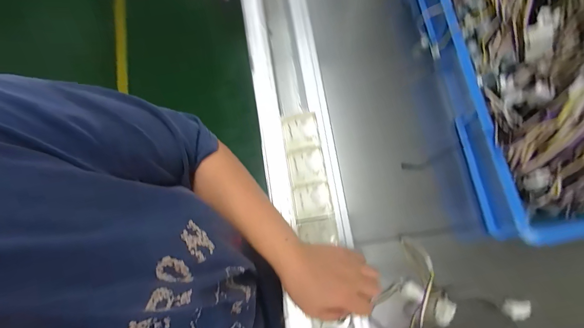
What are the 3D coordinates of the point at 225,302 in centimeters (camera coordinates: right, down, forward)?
(-5.9, 12.2, 25.7)

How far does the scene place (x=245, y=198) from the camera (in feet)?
1.105

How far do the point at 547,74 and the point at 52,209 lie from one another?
0.591 meters

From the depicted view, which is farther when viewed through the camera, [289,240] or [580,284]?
[580,284]

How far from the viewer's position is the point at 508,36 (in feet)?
1.512

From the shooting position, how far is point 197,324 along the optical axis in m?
0.235

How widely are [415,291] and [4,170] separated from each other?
1.685 ft

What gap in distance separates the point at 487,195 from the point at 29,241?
61.0cm

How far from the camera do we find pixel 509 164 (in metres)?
0.435

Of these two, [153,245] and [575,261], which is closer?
[153,245]

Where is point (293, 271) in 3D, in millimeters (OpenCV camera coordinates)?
(1, 120, 324)

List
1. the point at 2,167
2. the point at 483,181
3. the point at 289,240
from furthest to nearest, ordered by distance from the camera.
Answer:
the point at 483,181 > the point at 289,240 > the point at 2,167

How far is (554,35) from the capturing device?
410 mm

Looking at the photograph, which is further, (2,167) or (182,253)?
(182,253)

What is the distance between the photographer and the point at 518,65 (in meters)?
0.456

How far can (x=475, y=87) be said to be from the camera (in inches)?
19.65

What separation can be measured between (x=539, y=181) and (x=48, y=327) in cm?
54.8

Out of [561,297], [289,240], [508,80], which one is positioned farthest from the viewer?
[561,297]

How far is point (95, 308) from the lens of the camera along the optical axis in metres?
0.175

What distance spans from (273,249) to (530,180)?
0.382 metres

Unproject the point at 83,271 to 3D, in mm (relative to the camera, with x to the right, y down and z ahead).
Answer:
(-123, 63, 171)

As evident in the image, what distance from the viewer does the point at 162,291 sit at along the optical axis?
0.201 m

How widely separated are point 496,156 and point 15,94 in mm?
553
